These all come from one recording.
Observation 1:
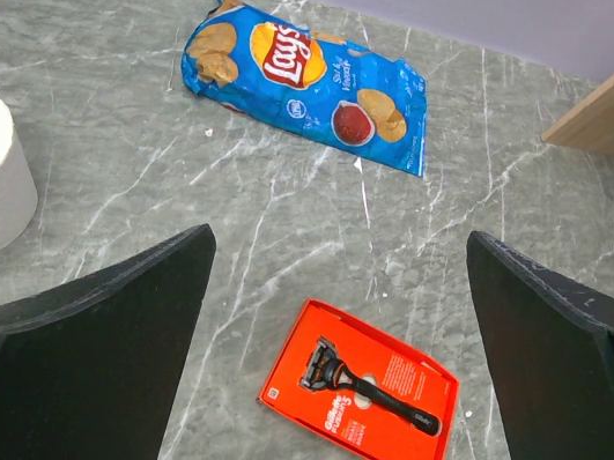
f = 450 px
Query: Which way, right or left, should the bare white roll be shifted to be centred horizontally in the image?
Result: Right.
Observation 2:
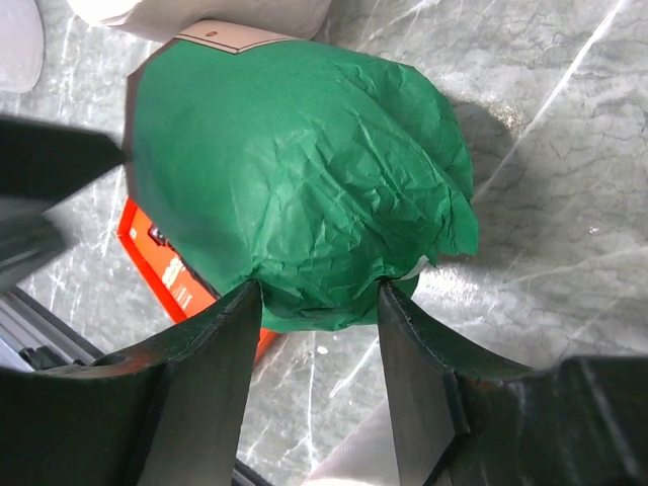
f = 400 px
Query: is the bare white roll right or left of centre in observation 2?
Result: Left.
